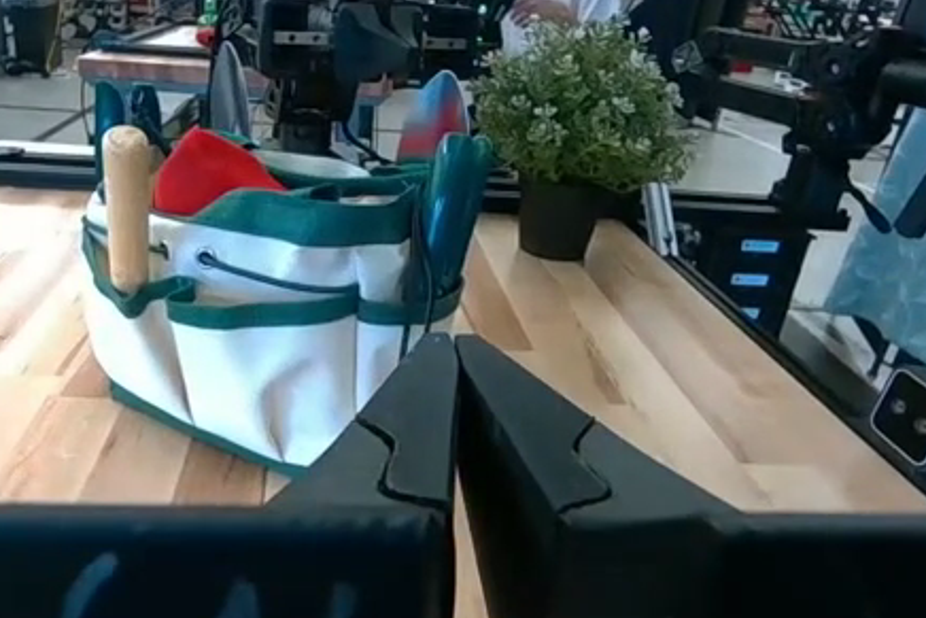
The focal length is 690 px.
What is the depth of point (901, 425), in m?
0.398
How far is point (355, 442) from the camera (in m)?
0.070
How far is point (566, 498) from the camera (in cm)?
6.0
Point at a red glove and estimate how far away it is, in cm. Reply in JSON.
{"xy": [207, 168], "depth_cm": 34.2}
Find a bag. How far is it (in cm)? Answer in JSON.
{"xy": [264, 334], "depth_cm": 30.3}
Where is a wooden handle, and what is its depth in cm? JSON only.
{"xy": [126, 162], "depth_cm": 26.7}
